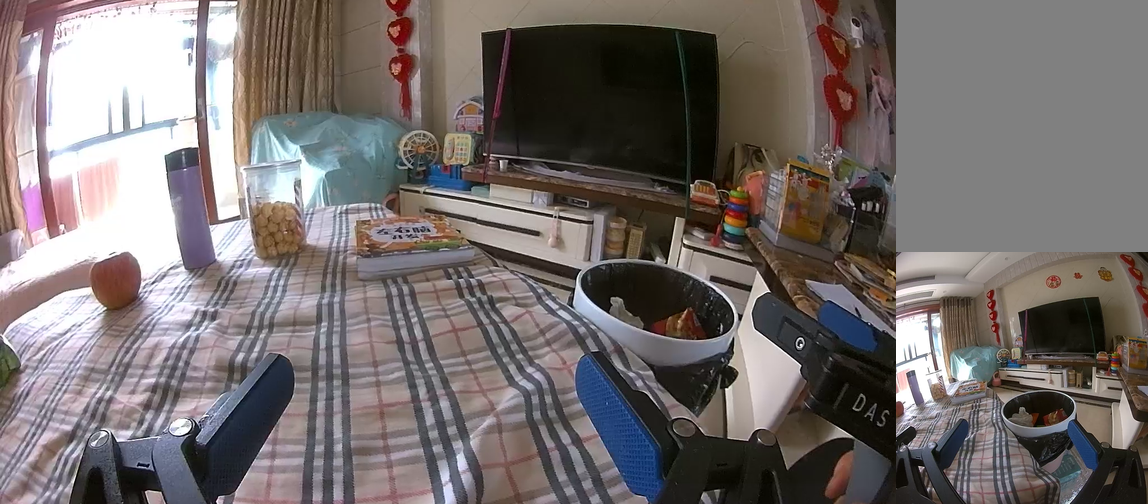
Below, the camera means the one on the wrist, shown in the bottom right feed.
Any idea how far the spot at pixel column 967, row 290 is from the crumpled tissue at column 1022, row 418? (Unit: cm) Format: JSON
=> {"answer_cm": 302.3}
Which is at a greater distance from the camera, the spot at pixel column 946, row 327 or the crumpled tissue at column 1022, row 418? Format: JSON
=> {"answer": "spot at pixel column 946, row 327"}
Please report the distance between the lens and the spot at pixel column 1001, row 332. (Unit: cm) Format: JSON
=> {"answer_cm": 215.2}
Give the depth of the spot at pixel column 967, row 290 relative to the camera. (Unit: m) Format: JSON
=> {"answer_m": 1.988}
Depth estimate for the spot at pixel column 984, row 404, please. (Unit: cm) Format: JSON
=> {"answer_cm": 36.8}
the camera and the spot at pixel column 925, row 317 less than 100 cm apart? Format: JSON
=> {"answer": false}
